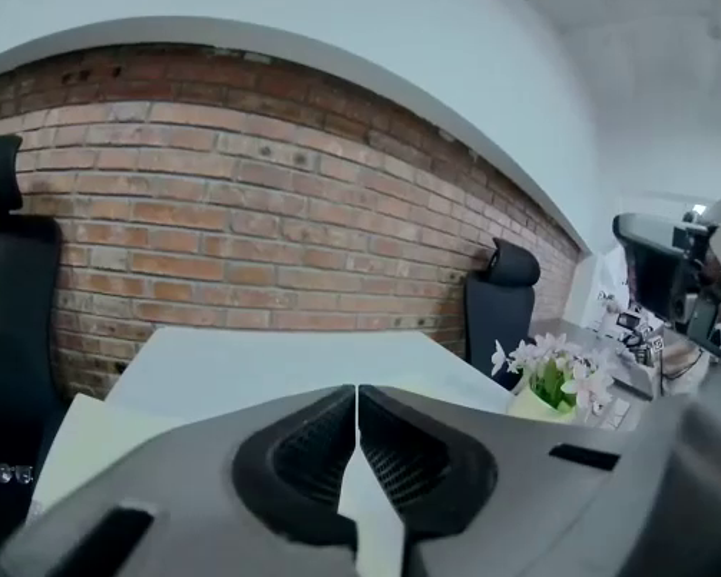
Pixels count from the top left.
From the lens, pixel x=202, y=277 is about 44 cm away.
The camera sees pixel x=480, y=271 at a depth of 76 cm.
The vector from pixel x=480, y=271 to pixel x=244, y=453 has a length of 87 cm.
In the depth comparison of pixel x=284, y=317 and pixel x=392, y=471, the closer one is pixel x=392, y=471.
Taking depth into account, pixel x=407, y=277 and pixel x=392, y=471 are 65 cm apart.
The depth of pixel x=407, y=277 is 70 cm.
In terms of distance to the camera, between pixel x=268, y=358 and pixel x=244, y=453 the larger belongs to pixel x=268, y=358.
